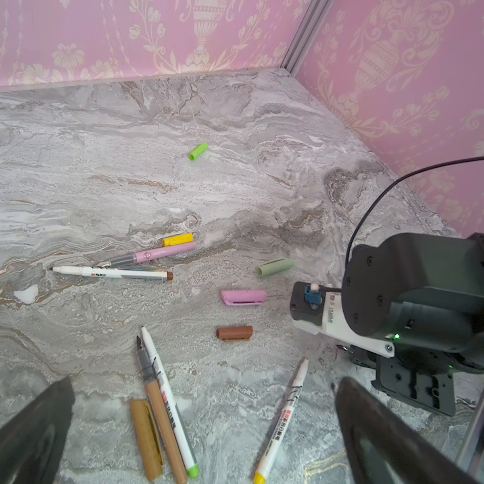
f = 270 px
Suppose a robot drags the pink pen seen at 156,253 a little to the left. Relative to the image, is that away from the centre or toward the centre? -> away from the centre
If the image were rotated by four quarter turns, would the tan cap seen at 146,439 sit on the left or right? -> left
